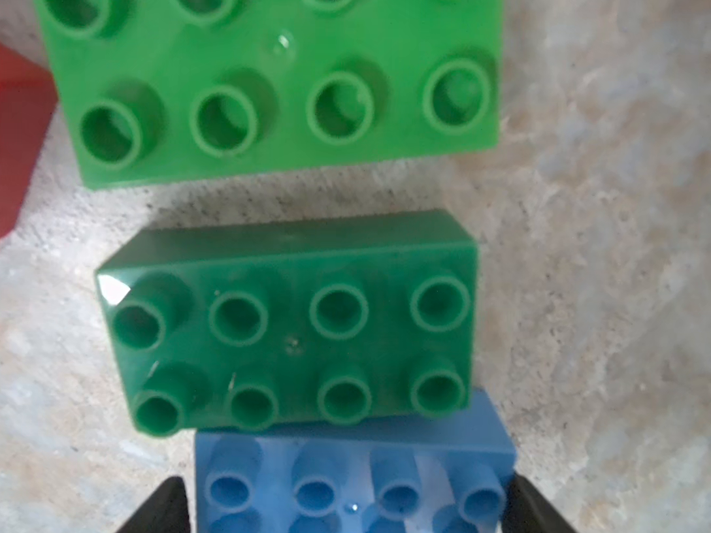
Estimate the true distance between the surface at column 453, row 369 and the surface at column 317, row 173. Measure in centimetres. 4.4 centimetres
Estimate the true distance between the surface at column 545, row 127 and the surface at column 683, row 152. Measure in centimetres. 3.1 centimetres
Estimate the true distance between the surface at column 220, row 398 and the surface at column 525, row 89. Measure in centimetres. 8.1 centimetres
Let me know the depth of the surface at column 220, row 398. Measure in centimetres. 7.9 centimetres
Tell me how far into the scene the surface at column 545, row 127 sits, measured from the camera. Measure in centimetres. 9.1 centimetres
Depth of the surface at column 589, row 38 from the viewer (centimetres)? 8.6 centimetres
